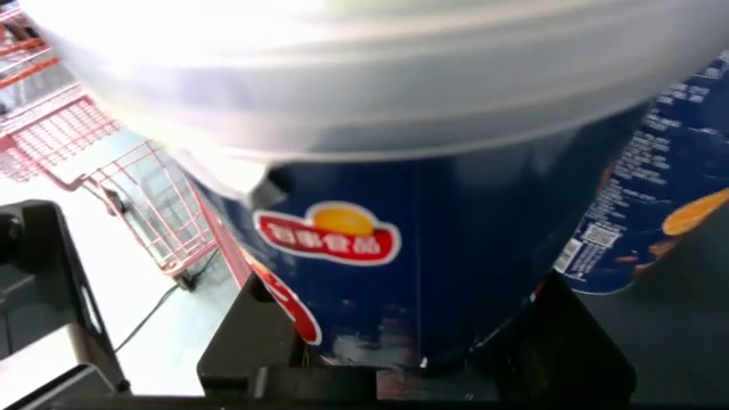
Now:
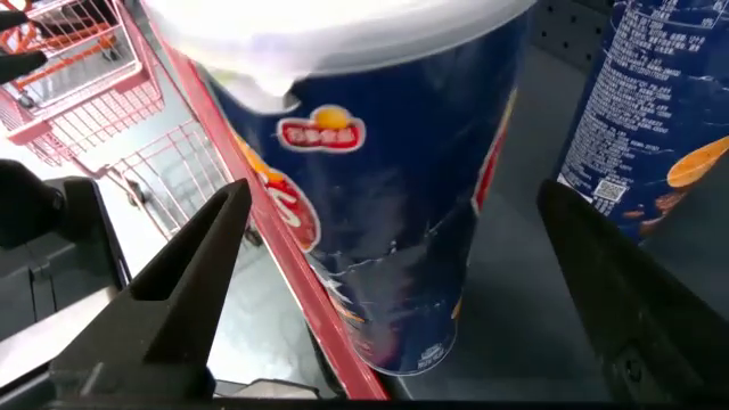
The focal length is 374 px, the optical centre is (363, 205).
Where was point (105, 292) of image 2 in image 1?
[66, 329]
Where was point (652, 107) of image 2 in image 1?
[647, 157]
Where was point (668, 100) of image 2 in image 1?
[666, 151]
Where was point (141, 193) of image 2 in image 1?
[121, 202]
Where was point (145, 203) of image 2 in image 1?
[124, 213]
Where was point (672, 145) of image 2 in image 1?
[669, 195]
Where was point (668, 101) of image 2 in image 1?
[666, 152]
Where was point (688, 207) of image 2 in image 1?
[682, 243]
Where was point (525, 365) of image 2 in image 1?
out of view
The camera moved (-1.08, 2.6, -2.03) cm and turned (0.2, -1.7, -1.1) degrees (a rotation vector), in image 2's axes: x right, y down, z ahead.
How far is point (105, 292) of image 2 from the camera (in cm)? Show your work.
In image 1: (66, 329)
Lens distortion: small
With the camera's turn undone = (66, 329) rotated by (-0.2, 1.7, 1.1) degrees = (81, 322)
Shift in y = 322 - 292 = 30 px
Pixels from centre = 322 - 205 = 117 px
Depth = (focal length * move down - pixels from centre * move ahead) / shift = (374 * 2.6 - 117 * (-2.03)) / 30 = (972.4 - (-237.51)) / 30 = 1209.91 / 30 = 40.3 cm
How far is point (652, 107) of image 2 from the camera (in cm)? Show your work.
In image 1: (647, 157)
Lens distortion: small
With the camera's turn undone = (647, 157) rotated by (-0.2, 1.7, 1.1) degrees = (666, 163)
Shift in y = 163 - 107 = 56 px
Pixels from centre = 163 - 205 = -42 px
Depth = (focal length * move down - pixels from centre * move ahead) / shift = (374 * 2.6 - (-42) * (-2.03)) / 56 = (972.4 - 85.26) / 56 = 887.14 / 56 = 15.8 cm
